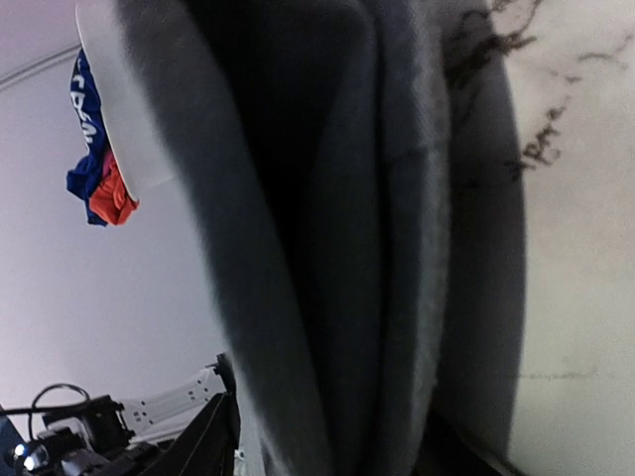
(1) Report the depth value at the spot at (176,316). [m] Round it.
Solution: about 0.76 meters
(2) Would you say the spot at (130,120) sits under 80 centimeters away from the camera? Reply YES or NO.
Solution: YES
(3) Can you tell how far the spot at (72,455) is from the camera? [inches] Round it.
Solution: about 7 inches
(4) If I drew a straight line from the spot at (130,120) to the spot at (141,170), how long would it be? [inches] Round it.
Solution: about 3 inches
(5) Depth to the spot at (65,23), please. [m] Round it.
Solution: about 0.49 meters
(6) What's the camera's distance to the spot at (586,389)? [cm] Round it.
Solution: about 3 centimeters
